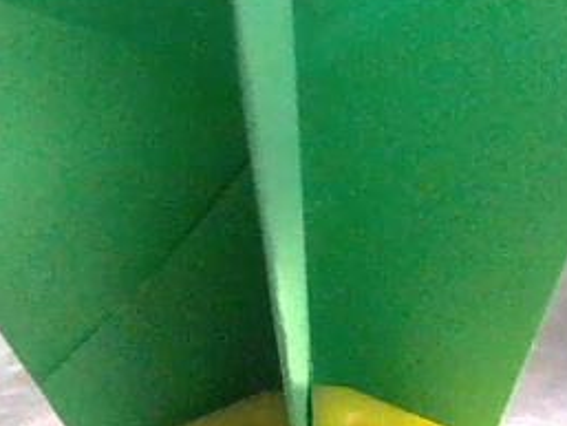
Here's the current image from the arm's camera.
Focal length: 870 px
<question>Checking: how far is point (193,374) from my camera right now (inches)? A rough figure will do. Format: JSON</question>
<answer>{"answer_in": 4}</answer>
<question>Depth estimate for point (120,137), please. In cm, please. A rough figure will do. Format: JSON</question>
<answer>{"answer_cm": 8}</answer>
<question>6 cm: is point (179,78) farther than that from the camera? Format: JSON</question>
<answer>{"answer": true}</answer>
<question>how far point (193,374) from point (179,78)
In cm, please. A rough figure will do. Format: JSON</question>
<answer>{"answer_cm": 3}</answer>
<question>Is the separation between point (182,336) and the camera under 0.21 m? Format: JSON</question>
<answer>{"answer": true}</answer>
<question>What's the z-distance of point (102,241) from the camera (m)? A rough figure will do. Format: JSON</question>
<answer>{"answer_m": 0.09}</answer>
